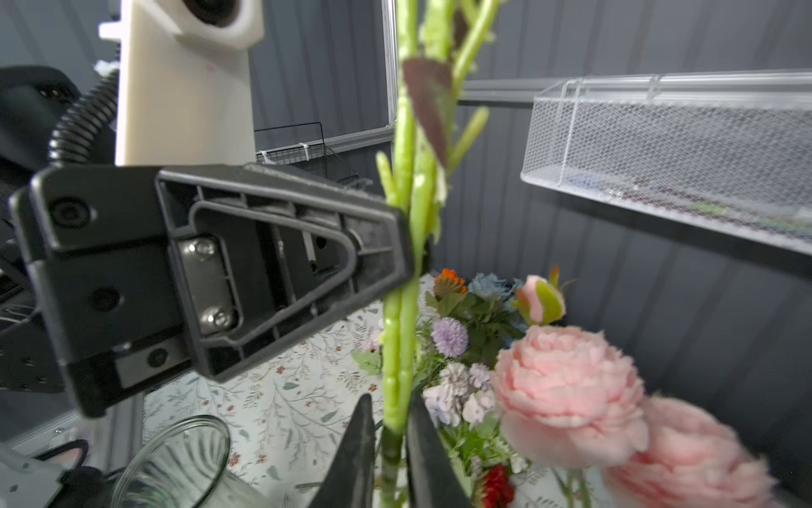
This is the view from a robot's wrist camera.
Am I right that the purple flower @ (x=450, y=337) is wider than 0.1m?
no

